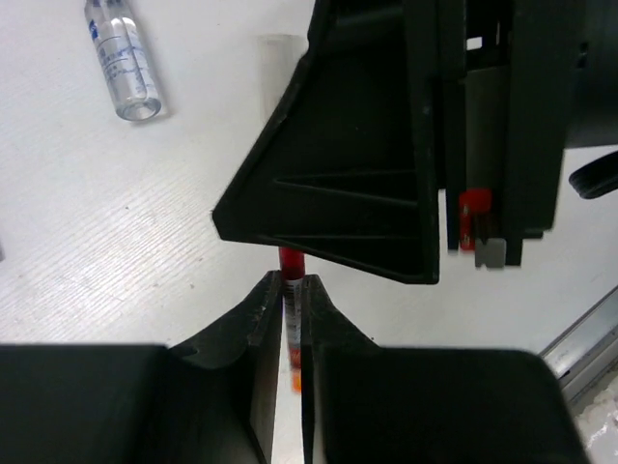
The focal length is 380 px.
- thin red pen (x, y): x=291, y=264
